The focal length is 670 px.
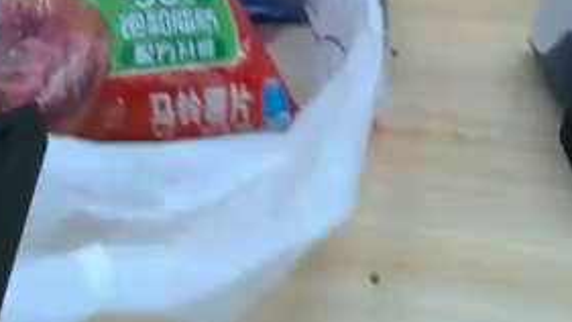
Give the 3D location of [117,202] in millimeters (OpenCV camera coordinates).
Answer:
(-47, 12, 186)

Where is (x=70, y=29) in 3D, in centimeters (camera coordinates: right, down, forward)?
(-7.2, -4.4, 21.9)

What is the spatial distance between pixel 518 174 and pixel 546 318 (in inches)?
2.46

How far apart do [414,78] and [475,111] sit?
31mm

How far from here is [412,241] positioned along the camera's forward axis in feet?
0.731

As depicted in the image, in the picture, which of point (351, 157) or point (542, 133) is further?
point (542, 133)

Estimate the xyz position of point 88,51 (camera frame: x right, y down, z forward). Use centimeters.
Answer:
(-6.6, -3.7, 22.1)

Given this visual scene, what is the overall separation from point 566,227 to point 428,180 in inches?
1.91

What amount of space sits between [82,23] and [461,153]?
14.6cm

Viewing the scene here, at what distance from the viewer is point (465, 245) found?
0.222 m

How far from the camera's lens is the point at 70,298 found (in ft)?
0.525

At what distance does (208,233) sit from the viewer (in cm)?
17.9

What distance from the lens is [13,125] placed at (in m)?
0.103

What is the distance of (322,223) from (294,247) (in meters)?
0.010

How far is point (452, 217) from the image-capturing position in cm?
23.1

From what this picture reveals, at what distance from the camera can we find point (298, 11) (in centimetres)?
29.9

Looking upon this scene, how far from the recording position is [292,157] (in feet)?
0.613

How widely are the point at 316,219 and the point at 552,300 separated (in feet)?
0.272

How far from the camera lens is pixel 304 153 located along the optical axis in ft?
0.619
